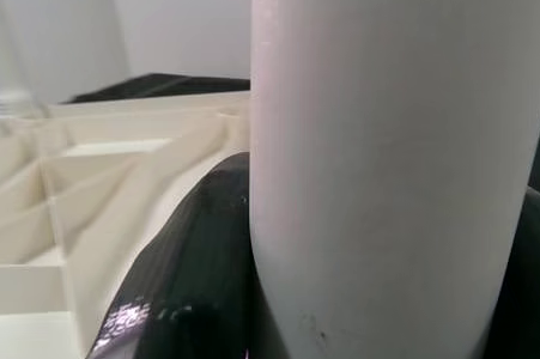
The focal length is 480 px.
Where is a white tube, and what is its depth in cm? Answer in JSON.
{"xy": [410, 18], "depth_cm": 5.2}
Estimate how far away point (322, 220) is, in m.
0.056
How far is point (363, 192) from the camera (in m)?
0.054
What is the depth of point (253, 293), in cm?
6.5
